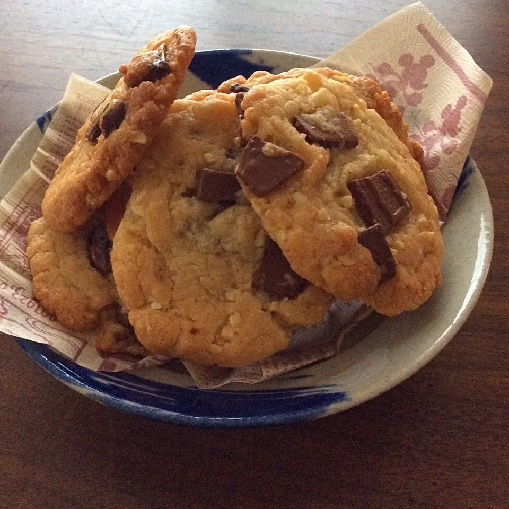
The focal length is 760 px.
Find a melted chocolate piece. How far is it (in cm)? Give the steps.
Location: (379, 200)
Opposite edges: (357, 179), (401, 219)
Apparent size = sqrt((401 - 357)**2 + (219 - 179)**2) = 59 px
Actual size ~ 1.8 cm
Depth = focal length * actual size / apparent size = 760 * 1.8 / 59 = 23.2 cm
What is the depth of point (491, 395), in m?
0.248
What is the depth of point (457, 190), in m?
0.271
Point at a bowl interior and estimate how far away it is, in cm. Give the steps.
Location: (330, 373)
Opposite edges: (37, 361), (486, 269)
Apparent size = sqrt((486 - 37)**2 + (361 - 269)**2) = 458 px
Actual size ~ 14.1 cm
Depth = focal length * actual size / apparent size = 760 * 14.1 / 458 = 23.4 cm
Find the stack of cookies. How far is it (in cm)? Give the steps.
Location: (234, 211)
Opposite edges: (30, 240), (424, 186)
Apparent size = sqrt((424 - 30)**2 + (240 - 186)**2) = 398 px
Actual size ~ 12.4 cm
Depth = focal length * actual size / apparent size = 760 * 12.4 / 398 = 23.7 cm
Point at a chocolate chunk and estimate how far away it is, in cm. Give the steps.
Location: (327, 129)
Opposite edges: (293, 121), (358, 139)
Apparent size = sqrt((358 - 293)**2 + (139 - 121)**2) = 67 px
Actual size ~ 2.1 cm
Depth = focal length * actual size / apparent size = 760 * 2.1 / 67 = 23.8 cm
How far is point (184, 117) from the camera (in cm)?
24.9
